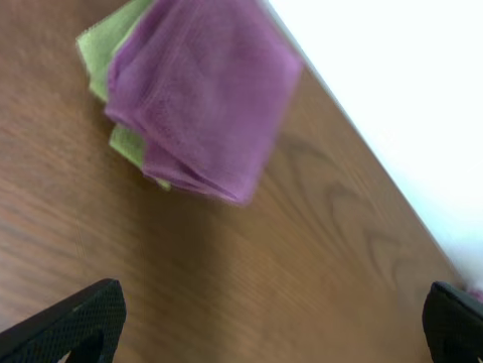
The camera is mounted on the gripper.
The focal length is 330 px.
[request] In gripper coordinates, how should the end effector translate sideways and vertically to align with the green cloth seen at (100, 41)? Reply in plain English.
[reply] The in-plane displacement from the gripper axis to the green cloth seen at (100, 41) amounts to 11.9 centimeters to the left and 6.0 centimeters up.
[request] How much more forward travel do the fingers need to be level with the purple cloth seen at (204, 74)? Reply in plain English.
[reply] About 16.4 centimeters along the axis.
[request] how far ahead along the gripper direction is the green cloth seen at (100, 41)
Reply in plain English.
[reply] Still 17.4 centimeters.
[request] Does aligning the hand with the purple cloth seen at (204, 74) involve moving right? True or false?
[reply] False.
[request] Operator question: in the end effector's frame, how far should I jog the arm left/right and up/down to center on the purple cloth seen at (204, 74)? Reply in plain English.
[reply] Shift 4.6 centimeters to the left and 4.0 centimeters up.
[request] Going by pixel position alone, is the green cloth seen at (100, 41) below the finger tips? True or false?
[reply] False.
